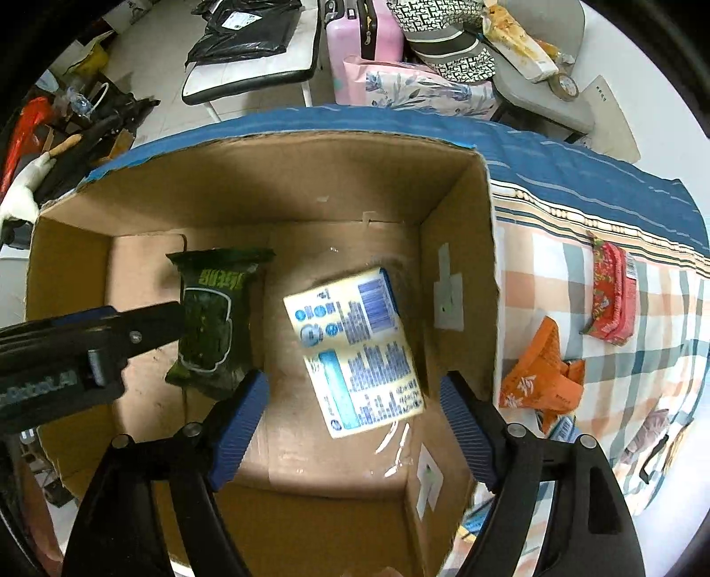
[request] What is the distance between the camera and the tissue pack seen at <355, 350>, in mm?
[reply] 150 millimetres from the camera.
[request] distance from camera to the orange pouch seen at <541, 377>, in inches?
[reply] The depth is 6.5 inches.
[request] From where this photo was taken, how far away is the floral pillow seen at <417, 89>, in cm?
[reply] The floral pillow seen at <417, 89> sits about 61.8 centimetres away.
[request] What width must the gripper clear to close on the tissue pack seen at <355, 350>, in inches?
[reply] Approximately 2.3 inches.
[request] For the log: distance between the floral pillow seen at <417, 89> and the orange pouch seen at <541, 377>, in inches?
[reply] Close to 32.5 inches.
